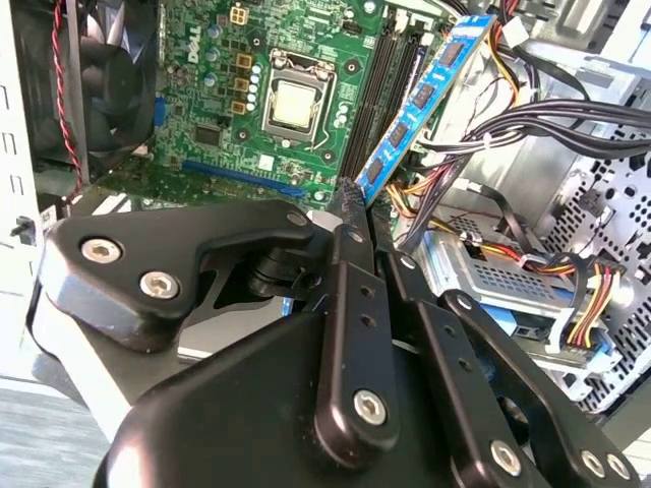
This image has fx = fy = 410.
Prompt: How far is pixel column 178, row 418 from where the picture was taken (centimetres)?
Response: 5.6 cm

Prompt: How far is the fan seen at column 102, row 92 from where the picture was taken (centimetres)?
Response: 21.6 cm

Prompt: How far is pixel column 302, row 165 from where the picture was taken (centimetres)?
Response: 35.4 cm

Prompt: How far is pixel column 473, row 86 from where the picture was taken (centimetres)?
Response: 32.6 cm

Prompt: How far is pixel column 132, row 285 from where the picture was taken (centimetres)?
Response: 7.1 cm

